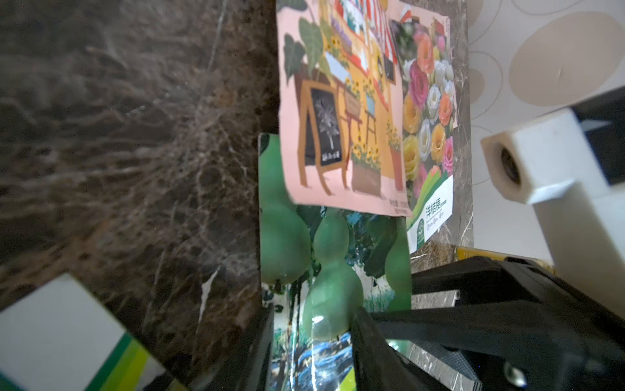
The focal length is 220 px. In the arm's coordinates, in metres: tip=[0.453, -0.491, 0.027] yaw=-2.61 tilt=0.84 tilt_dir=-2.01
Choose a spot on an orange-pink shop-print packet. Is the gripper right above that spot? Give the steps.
Orange-pink shop-print packet: pixel (337, 118)
Spot straight below the gripper: (295, 309)
Offset right in the picture: about 0.016 m
Offset up in the picture: about 0.084 m
Picture right, in the arm's axes = (cos(yaw), sin(yaw)) = (cos(-2.61), sin(-2.61)) = (-0.862, -0.507)
Picture up, in the arm's axes = (-sin(yaw), cos(yaw)) = (0.507, -0.862)
Move = offset right * picture right + offset up * picture up = 0.016 * (-0.862, -0.507) + 0.084 * (0.507, -0.862) = (0.029, -0.081) m
Target = tip + move = (0.453, -0.491) + (0.029, -0.081) = (0.482, -0.572) m
Length of the move = sqrt(0.029^2 + (-0.081)^2) = 0.086 m
Lined up (within 0.02 m)? 0.086 >= 0.02, so no
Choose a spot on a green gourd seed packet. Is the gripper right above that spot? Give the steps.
Green gourd seed packet: pixel (332, 243)
Spot straight below the gripper: (295, 309)
Offset right in the picture: about 0.022 m
Offset up in the picture: about 0.026 m
Picture right, in the arm's axes = (cos(yaw), sin(yaw)) = (cos(-2.61), sin(-2.61)) = (-0.862, -0.507)
Picture up, in the arm's axes = (-sin(yaw), cos(yaw)) = (0.507, -0.862)
Move = offset right * picture right + offset up * picture up = 0.022 * (-0.862, -0.507) + 0.026 * (0.507, -0.862) = (-0.006, -0.034) m
Target = tip + move = (0.453, -0.491) + (-0.006, -0.034) = (0.447, -0.525) m
Length of the move = sqrt((-0.006)^2 + (-0.034)^2) = 0.035 m
Lined up (within 0.02 m)? 0.035 >= 0.02, so no
